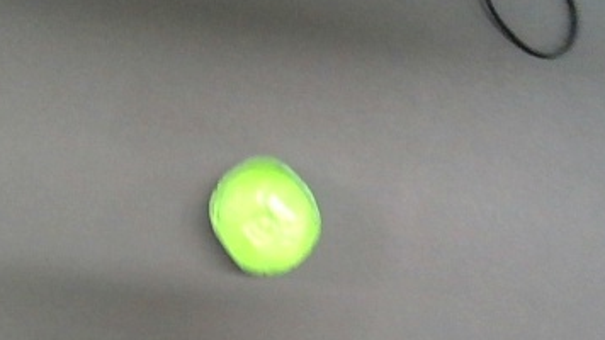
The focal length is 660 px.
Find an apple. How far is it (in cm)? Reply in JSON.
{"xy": [264, 218], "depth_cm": 38.6}
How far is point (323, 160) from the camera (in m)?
0.455
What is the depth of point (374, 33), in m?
0.447
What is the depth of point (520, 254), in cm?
46.0
